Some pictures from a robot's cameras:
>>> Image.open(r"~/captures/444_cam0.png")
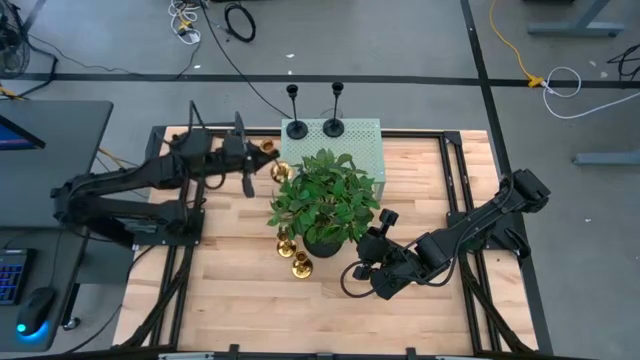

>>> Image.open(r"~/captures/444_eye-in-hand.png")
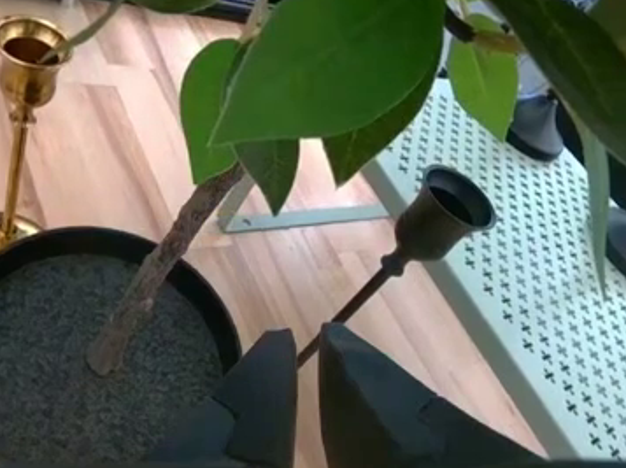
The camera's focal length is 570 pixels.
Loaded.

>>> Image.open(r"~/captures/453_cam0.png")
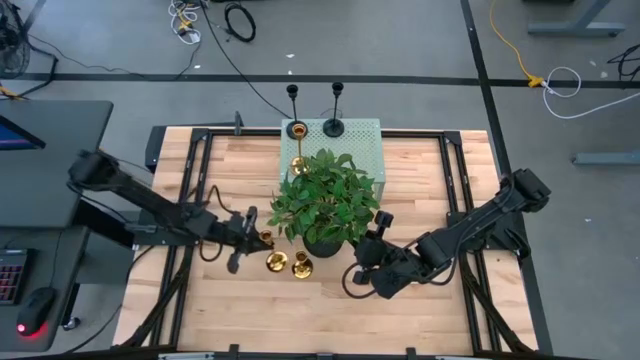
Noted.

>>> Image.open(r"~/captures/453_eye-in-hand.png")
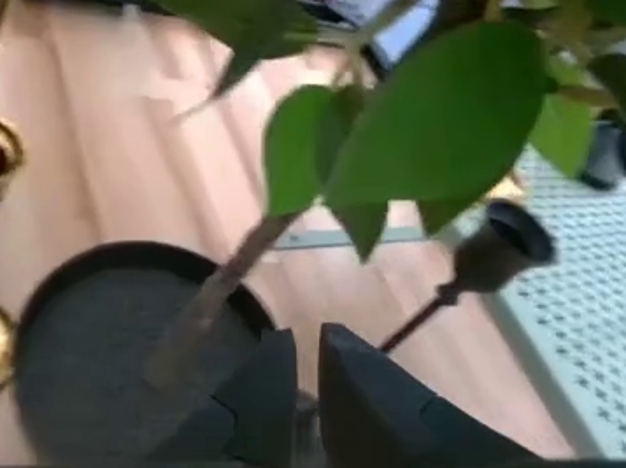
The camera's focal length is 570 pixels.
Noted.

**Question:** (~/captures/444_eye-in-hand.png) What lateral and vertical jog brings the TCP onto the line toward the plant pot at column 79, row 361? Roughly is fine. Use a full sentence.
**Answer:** Lining up the fingers on the plant pot at column 79, row 361 means moving them 9 cm to the left and 7 cm down.

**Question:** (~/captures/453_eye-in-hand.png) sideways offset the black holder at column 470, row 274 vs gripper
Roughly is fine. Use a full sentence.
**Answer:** Seen from the wrist camera, the black holder at column 470, row 274 is offset from the fingertips by 7 cm to the right.

